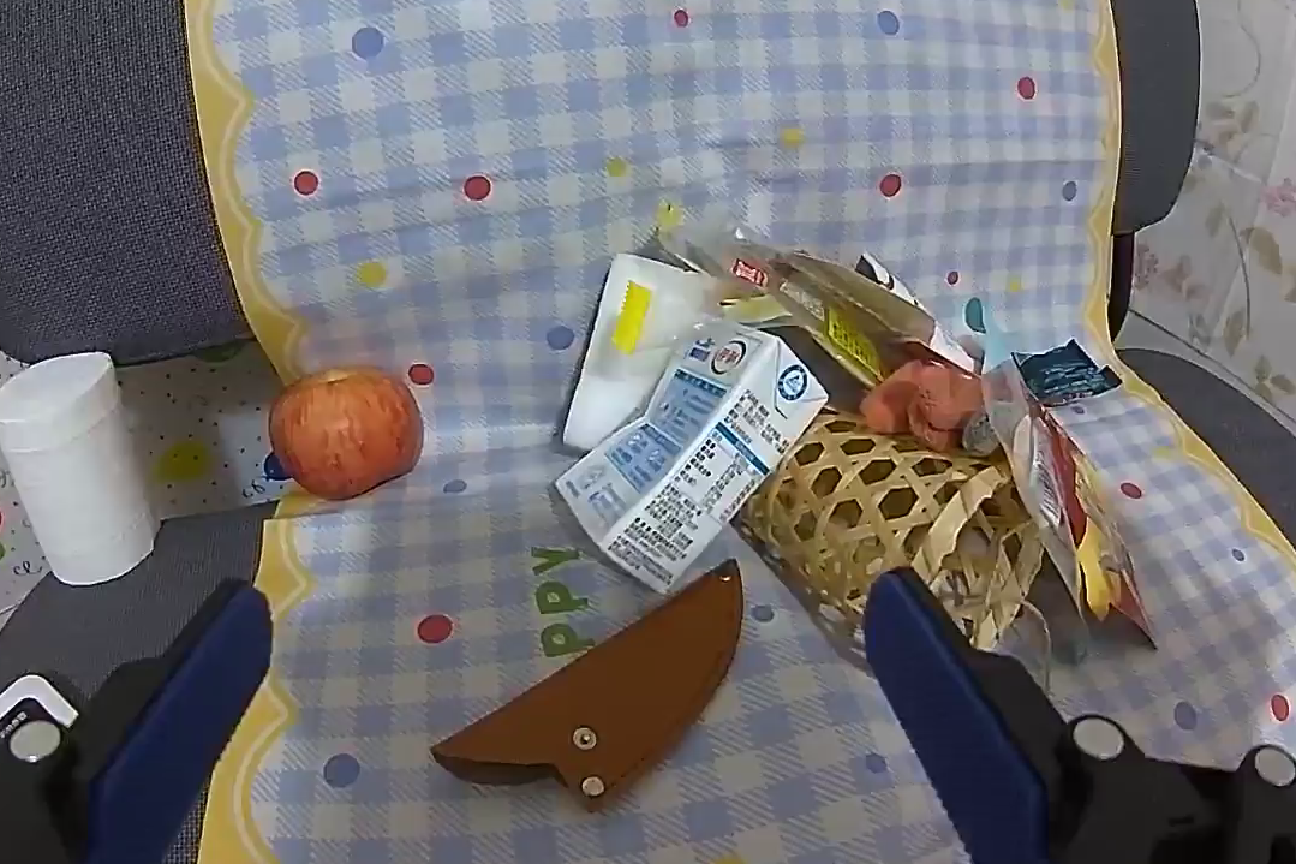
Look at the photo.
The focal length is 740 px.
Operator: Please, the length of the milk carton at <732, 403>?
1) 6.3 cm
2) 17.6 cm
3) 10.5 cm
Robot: 3) 10.5 cm
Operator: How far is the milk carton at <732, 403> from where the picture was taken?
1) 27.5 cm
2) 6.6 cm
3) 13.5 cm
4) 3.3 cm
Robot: 1) 27.5 cm
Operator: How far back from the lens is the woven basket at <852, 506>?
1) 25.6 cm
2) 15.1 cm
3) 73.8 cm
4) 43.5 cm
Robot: 1) 25.6 cm
